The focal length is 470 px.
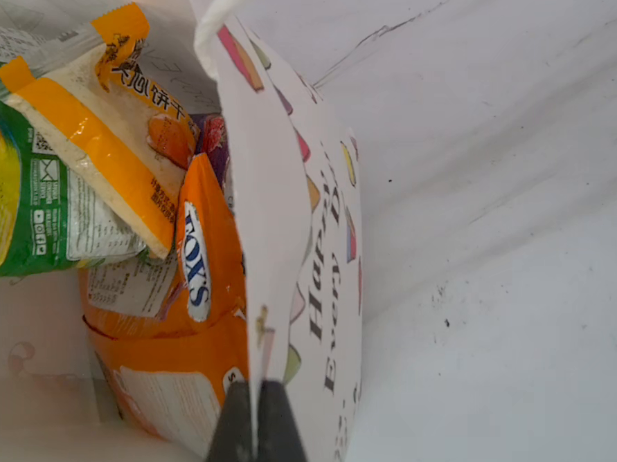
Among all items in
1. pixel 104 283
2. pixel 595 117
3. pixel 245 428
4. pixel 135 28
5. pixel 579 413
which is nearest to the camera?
pixel 245 428

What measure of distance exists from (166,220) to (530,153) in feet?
0.92

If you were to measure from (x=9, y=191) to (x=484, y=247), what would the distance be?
0.981 feet

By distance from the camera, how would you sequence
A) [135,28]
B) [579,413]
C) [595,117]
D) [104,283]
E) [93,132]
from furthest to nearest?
1. [595,117]
2. [579,413]
3. [104,283]
4. [135,28]
5. [93,132]

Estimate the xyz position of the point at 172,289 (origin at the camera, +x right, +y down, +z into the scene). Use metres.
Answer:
(-0.058, 0.022, 0.198)

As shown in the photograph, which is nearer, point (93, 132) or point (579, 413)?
point (93, 132)

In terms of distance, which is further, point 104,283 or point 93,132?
point 104,283

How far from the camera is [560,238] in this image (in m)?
0.34

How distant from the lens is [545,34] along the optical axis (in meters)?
0.37

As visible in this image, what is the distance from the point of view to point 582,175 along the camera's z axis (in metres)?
0.35

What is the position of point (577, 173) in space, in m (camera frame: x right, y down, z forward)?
(0.186, -0.041, 0.349)

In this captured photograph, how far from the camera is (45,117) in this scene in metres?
0.15

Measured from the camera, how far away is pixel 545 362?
33.0 cm

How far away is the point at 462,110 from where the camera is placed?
1.215 feet

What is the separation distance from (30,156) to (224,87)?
9.5 centimetres

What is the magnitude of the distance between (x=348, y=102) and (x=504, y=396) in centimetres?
22.2

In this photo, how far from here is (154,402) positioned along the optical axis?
217 millimetres

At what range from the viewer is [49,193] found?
0.560ft

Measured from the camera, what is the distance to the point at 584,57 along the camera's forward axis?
1.196 feet

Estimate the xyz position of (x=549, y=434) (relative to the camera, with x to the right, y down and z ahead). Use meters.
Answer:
(0.141, 0.109, 0.323)

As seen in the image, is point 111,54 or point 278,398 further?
point 111,54

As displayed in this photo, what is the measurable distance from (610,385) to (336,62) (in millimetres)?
279

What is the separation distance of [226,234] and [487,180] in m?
0.24
